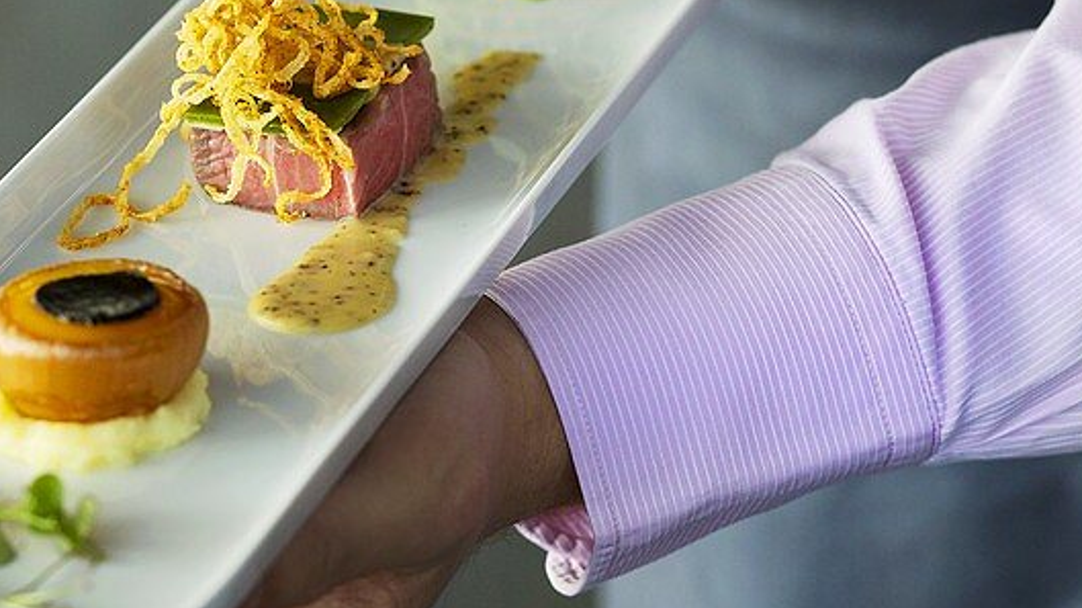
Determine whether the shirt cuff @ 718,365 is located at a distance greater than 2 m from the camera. No.
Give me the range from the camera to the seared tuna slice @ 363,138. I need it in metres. That's 0.862 m.
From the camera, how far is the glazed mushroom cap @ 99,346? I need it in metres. The camera is 0.755 m from the glazed mushroom cap @ 99,346.
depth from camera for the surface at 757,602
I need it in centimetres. Its depth is about 113.6 cm.
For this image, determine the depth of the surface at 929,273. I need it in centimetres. Looks like 82.9 cm.
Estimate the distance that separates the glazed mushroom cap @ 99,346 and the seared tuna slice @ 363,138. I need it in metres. I'd say 0.126 m.
